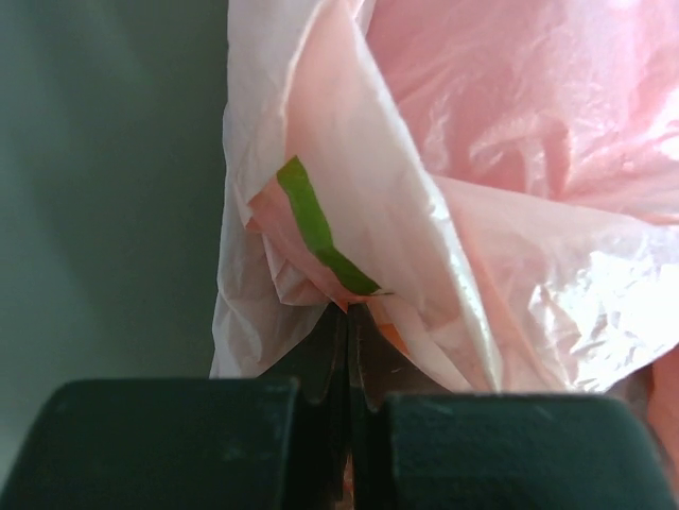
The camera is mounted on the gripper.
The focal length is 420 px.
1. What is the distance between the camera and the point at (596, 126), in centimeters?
~16.1 cm
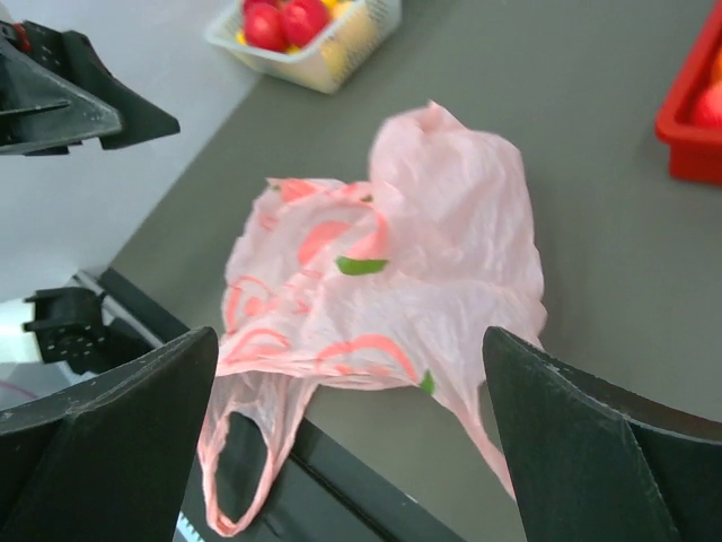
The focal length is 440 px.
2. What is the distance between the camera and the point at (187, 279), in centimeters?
~67.0 cm
